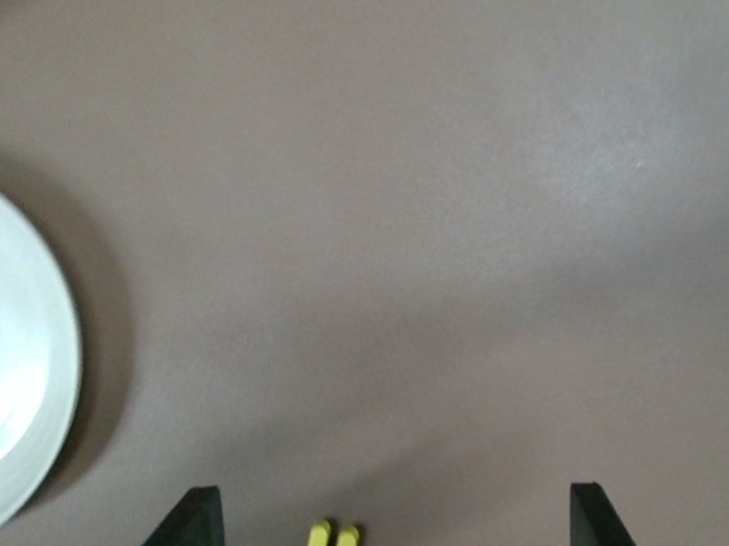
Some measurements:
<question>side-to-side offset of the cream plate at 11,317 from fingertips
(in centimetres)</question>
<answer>Left 20.1 cm.</answer>
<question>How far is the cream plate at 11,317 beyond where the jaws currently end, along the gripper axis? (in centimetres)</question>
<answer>~13.5 cm.</answer>
